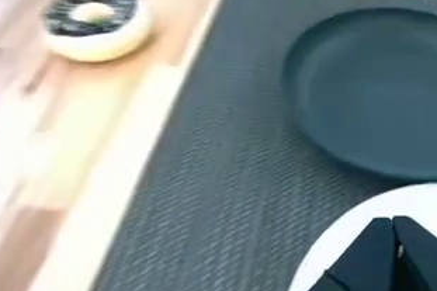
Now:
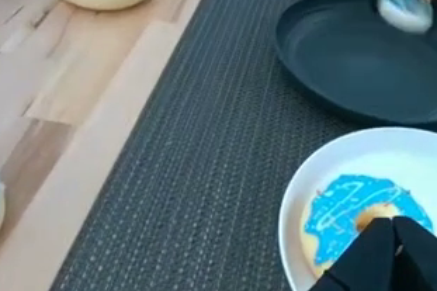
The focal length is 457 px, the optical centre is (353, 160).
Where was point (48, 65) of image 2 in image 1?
[41, 137]
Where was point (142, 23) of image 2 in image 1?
[143, 69]
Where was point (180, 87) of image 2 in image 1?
[180, 149]
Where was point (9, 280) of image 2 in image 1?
out of view
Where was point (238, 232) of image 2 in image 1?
out of view
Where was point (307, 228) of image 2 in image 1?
out of view
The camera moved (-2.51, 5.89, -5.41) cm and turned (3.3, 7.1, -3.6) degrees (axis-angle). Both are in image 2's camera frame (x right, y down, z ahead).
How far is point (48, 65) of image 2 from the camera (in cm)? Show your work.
In image 1: (41, 137)
Lens distortion: small
Without the rotation = (41, 137) rotated by (-3.3, -7.1, 3.6) degrees = (-48, 139)
Parallax in x = -48 − 48 = -96 px
Pixels from centre = -48 − 353 = -401 px
Depth = (focal length × move right − pixels from centre × move ahead) ÷ parallax = (457 × (-2.51) − (-401) × (-5.41)) ÷ (-96) = (-1147.07 − 2169.41) ÷ (-96) = -3316.48 ÷ (-96) = 34.5 cm
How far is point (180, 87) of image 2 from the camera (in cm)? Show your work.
In image 1: (180, 149)
Lens distortion: small
Without the rotation = (180, 149) rotated by (-3.3, -7.1, 3.6) degrees = (112, 162)
Parallax in y = 162 − 87 = 75 px
Pixels from centre = 162 − 160 = 2 px
Depth = (focal length × move down − pixels from centre × move ahead) ÷ parallax = (457 × 5.89 − 2 × (-5.41)) ÷ 75 = (2691.73 − (-10.82)) ÷ 75 = 2702.55 ÷ 75 = 36.0 cm
